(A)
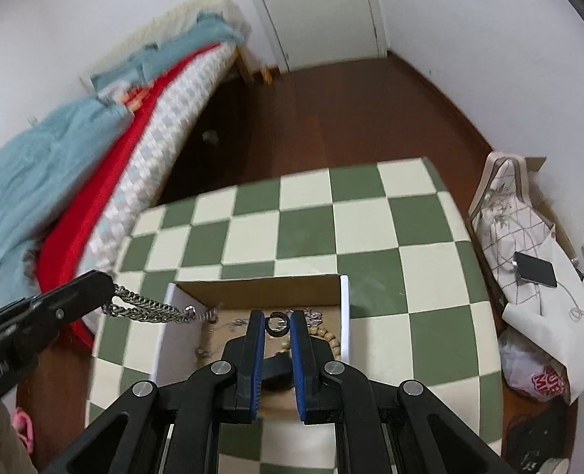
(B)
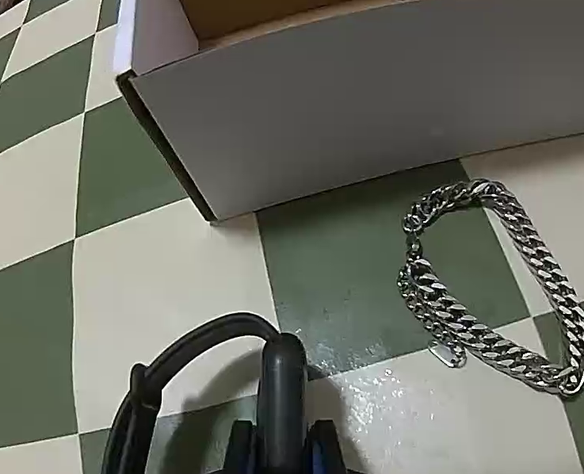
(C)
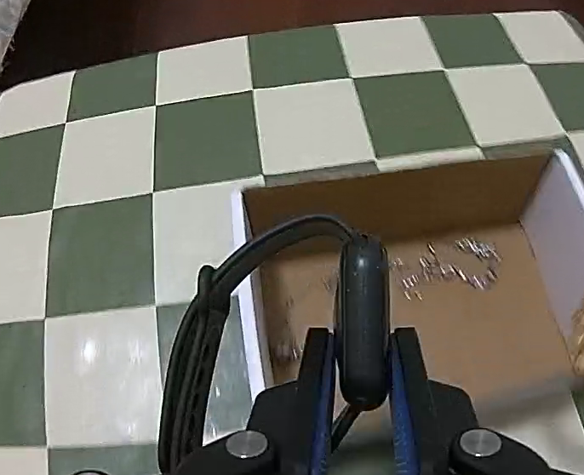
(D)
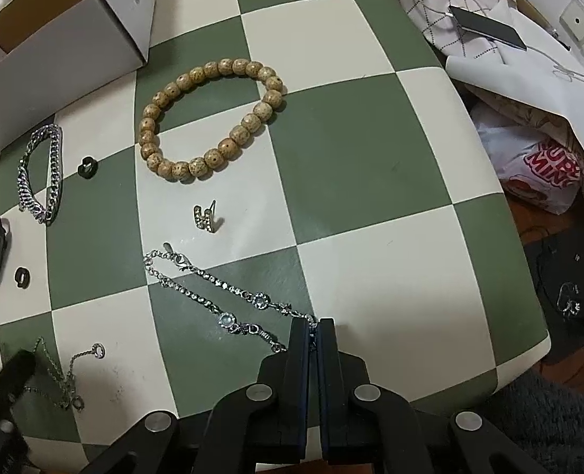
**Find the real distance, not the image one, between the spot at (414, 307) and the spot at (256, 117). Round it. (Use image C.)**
About 18 cm

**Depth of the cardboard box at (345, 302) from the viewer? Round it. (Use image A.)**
About 20 cm

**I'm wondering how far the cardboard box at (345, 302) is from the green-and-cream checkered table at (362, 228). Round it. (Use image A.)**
About 14 cm

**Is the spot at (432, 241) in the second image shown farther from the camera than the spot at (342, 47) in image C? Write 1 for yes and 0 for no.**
0

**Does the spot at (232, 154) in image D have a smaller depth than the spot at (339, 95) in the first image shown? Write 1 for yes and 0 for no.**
1

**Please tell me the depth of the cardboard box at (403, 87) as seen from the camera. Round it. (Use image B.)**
About 14 cm

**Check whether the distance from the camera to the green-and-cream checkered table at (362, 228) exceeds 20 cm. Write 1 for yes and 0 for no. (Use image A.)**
1

